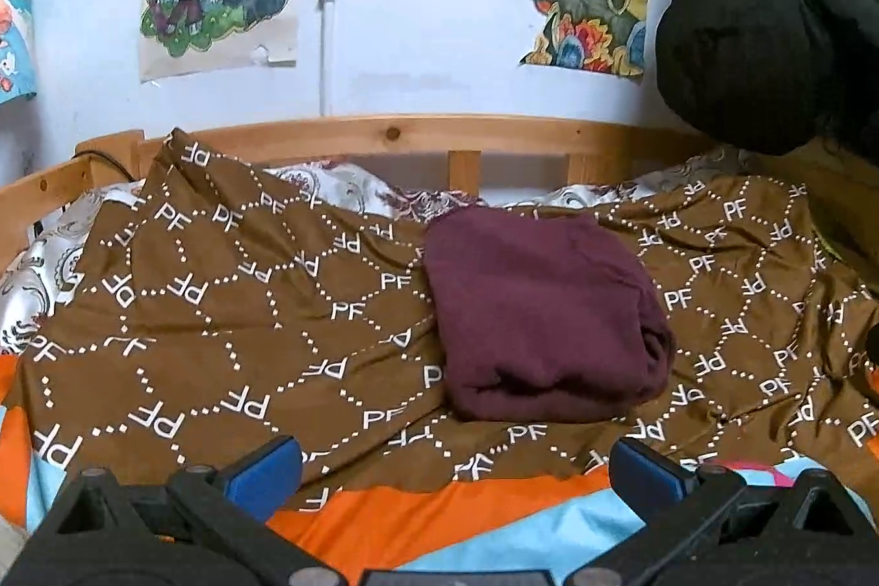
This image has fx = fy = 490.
Is the folded maroon garment at [543, 321] or is the wooden bed rail at [426, 133] the farther one from the camera?
It would be the wooden bed rail.
The folded maroon garment at [543, 321] — how wide is it in reality? No need to be exact.
About 8 inches across.
Not the pixel distance, the real one: how far is the wooden bed rail at [426, 133] from the folded maroon garment at [543, 321]? No need to be exact.
That's roughly 16 inches.
